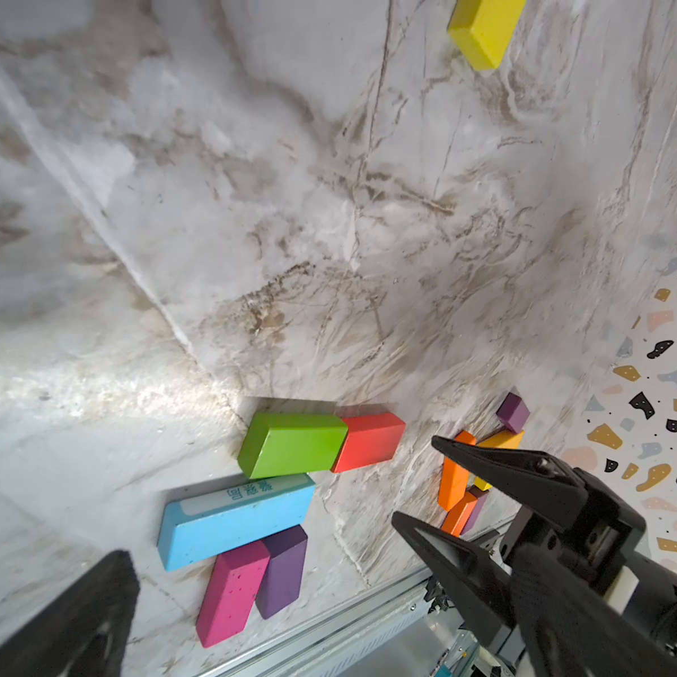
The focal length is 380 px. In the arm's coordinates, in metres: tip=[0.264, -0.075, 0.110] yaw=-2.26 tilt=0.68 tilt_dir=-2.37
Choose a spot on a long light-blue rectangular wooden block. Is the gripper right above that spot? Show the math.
Long light-blue rectangular wooden block: pixel (234, 521)
Going straight down, the gripper lands at: (178, 381)
Offset right in the image ≈ 0.008 m
Offset up in the image ≈ -0.079 m
Image right, in the arm's axes = (cos(yaw), sin(yaw)) = (cos(-2.26), sin(-2.26)) = (-0.636, -0.772)
Image up, in the arm's axes = (-sin(yaw), cos(yaw)) = (0.772, -0.636)
Move = offset right * image right + offset up * image up = 0.008 * (-0.636, -0.772) + (-0.079) * (0.772, -0.636) = (-0.066, 0.044) m
Goal = tip + move = (0.264, -0.075) + (-0.066, 0.044) = (0.198, -0.031) m
Distance to move = sqrt((-0.066)^2 + 0.044^2) = 0.079 m
Lined up (within 0.02 m)? 0.079 >= 0.02, so no
